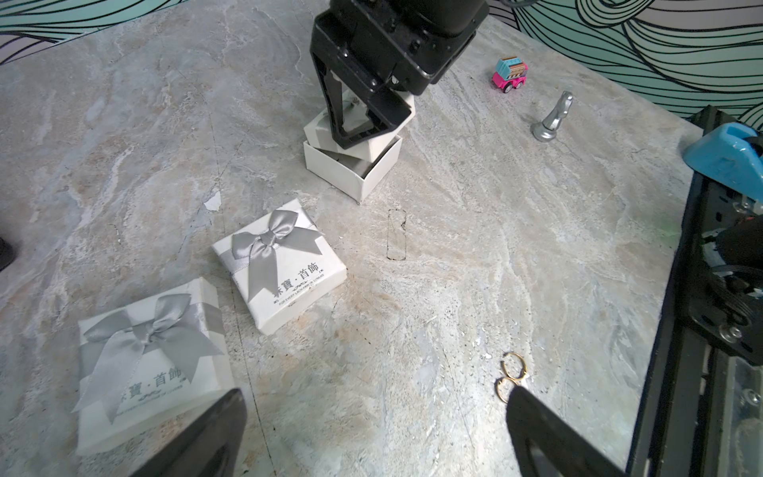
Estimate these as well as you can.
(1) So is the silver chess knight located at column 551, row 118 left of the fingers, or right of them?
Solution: Hmm, right.
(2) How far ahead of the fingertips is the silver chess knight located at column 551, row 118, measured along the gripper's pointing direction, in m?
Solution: That'd be 0.304 m.
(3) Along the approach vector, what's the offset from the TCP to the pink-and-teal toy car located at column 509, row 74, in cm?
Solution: That'd be 36.6 cm.
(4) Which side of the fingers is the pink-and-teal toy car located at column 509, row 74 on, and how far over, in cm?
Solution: Around 18.4 cm to the right.
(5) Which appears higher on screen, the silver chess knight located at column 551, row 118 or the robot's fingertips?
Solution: In the frame, the silver chess knight located at column 551, row 118 appears higher than the robot's fingertips.
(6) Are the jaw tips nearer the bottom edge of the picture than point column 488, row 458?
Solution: No.
